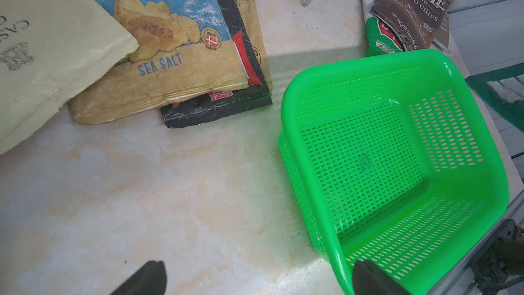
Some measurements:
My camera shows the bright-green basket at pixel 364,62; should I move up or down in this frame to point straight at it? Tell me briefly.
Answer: Up.
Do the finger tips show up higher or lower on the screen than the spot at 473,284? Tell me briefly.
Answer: The finger tips are higher in the picture.
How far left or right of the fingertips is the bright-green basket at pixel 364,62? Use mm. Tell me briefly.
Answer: About 146 millimetres right, I think.
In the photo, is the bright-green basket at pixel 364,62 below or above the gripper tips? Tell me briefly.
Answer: In the photo, the bright-green basket at pixel 364,62 is above the gripper tips.
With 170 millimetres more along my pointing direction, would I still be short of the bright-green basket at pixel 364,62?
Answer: yes
